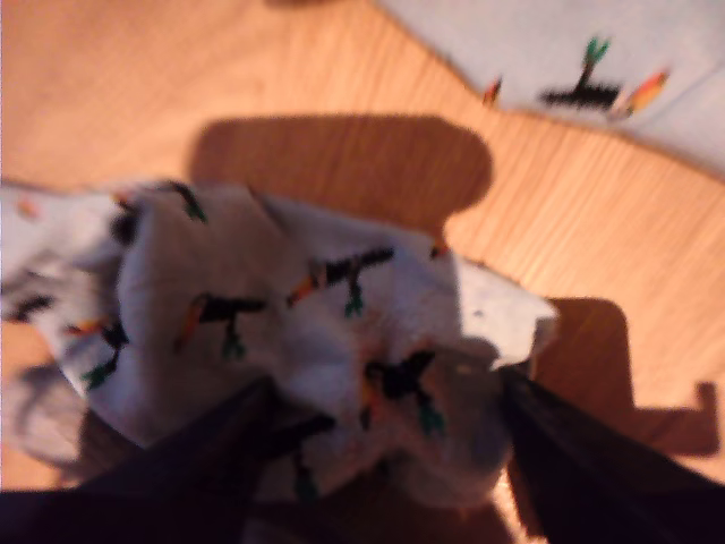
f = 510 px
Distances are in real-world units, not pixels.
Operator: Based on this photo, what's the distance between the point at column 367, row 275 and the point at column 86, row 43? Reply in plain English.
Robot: It's about 112 mm.
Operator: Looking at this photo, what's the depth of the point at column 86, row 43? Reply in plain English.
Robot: 152 mm.
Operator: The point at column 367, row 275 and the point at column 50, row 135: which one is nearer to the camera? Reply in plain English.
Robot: The point at column 367, row 275 is closer.
